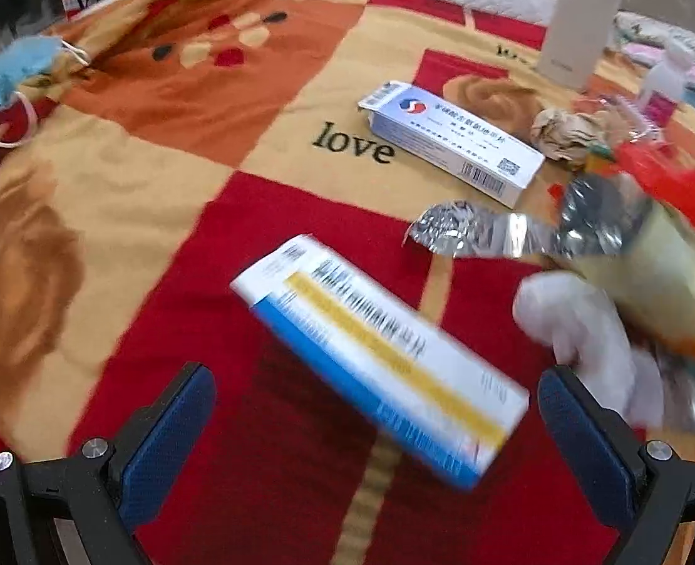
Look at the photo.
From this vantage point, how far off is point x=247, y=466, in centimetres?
13.9
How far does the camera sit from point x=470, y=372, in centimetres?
13.9
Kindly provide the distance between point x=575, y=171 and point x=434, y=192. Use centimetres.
11.7
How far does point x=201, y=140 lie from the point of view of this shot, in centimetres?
23.9
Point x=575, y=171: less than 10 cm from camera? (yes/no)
no
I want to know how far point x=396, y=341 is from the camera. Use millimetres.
147
